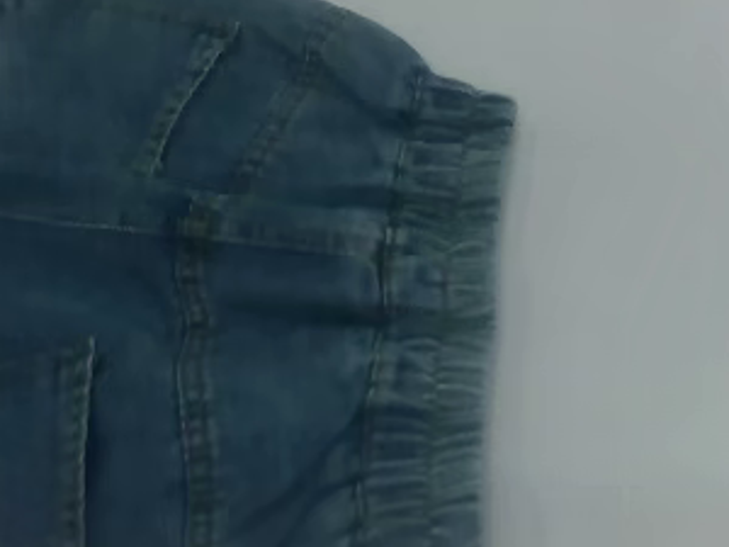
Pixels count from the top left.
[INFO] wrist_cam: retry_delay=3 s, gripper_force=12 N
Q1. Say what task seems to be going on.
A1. The robot may be about to handle or fold a denim garment, though no action is visible yet.

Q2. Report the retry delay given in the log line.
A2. 3 s

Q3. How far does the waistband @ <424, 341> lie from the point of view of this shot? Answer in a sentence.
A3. The distance from the camera to the waistband @ <424, 341> is 20.9 inches.

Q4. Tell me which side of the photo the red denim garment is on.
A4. The denim is blue, not red; it's on the left.

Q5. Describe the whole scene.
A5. A blue denim garment, apparently a pair of jeans, lies on its side on a plain pale grey surface. Its gathered elastic waistband points to the right, and seams and pocket edges are visible on the left. The image is dim and somewhat blurry.

